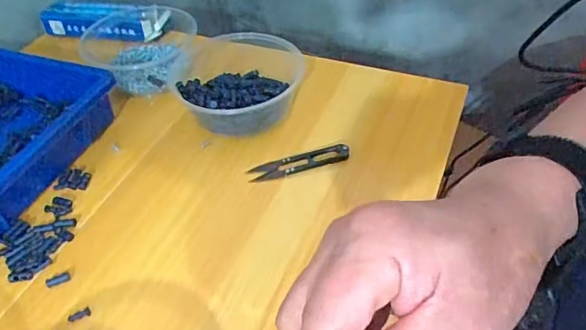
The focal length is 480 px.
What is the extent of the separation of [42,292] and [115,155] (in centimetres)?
15.3

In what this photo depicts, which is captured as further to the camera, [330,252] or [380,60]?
[380,60]

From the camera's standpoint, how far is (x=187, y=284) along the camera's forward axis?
38.8cm

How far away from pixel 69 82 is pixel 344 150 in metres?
0.303

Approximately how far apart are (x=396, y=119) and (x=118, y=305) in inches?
15.03

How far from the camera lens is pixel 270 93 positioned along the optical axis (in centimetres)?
52.2

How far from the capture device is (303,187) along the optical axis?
46.1 cm

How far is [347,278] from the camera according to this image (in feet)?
0.583

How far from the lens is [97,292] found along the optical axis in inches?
15.33

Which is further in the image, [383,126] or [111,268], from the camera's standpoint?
[383,126]

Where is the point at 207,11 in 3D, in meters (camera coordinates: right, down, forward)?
(-0.179, -0.322, 1.015)

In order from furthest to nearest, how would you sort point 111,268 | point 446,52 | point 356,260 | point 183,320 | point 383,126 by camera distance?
point 446,52 → point 383,126 → point 111,268 → point 183,320 → point 356,260

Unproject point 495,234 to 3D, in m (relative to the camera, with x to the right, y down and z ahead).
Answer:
(0.080, 0.027, 0.190)

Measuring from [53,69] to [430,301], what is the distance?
0.478 meters

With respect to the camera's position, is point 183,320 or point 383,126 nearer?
point 183,320

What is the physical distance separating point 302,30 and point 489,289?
2.898 feet

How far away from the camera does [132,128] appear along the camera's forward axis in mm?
518

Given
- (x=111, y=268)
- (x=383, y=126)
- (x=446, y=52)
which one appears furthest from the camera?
(x=446, y=52)

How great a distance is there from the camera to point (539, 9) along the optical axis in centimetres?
84.2

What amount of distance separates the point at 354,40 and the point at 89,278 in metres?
0.753

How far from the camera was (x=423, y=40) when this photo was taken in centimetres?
94.2

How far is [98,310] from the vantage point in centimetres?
38.0

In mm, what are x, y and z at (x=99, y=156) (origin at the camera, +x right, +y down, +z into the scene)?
(-198, -9, 494)
